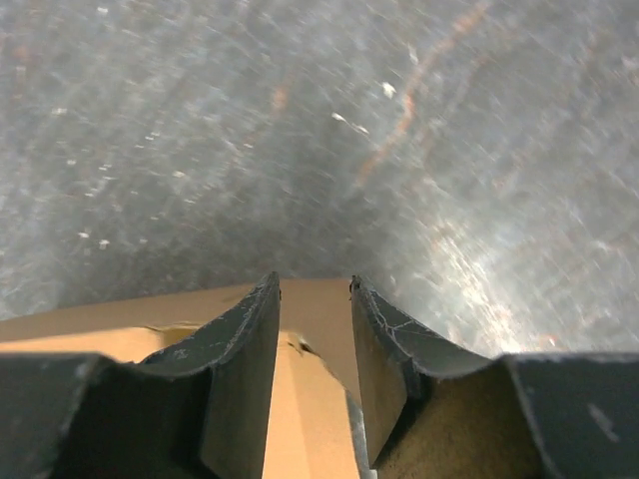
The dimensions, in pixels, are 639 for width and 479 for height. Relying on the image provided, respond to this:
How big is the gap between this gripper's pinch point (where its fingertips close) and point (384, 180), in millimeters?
206

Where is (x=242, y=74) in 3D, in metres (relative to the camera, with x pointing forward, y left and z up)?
(0.352, 0.070, 0.151)

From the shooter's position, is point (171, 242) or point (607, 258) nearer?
point (607, 258)

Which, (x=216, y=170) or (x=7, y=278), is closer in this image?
(x=216, y=170)

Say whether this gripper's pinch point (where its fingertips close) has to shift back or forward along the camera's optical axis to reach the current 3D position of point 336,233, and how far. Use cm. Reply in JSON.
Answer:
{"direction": "forward", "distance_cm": 19.7}

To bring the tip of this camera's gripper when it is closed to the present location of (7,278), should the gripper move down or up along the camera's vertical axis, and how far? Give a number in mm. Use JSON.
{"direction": "down", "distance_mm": 25}

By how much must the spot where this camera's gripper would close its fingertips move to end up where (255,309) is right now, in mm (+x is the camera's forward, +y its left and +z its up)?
(-43, 16, -2)

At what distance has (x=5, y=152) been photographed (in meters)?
0.411

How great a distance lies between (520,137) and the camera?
31.0 cm

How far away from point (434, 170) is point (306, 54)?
0.150 metres

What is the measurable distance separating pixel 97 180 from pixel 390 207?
0.293 meters

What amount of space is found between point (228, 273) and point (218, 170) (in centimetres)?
9.8

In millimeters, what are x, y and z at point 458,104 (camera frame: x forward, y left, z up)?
(317, -114, 112)

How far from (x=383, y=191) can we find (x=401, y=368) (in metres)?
0.280

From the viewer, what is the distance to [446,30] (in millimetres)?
314

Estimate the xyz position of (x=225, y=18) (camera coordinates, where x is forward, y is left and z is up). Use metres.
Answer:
(0.351, 0.085, 0.202)

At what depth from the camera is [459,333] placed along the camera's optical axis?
0.333m

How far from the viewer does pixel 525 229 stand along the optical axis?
1.033 ft

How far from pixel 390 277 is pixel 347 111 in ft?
0.489

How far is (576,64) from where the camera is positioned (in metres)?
0.298

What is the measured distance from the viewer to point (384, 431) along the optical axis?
7.4 centimetres

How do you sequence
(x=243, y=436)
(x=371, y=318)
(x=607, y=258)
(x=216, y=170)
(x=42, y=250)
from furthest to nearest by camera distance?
(x=42, y=250)
(x=216, y=170)
(x=607, y=258)
(x=371, y=318)
(x=243, y=436)

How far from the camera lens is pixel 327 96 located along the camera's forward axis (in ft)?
1.109

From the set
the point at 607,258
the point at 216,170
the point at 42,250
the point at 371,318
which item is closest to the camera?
the point at 371,318

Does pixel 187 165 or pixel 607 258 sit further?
pixel 187 165

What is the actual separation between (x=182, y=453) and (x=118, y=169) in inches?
15.48

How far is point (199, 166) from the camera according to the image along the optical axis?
0.368m
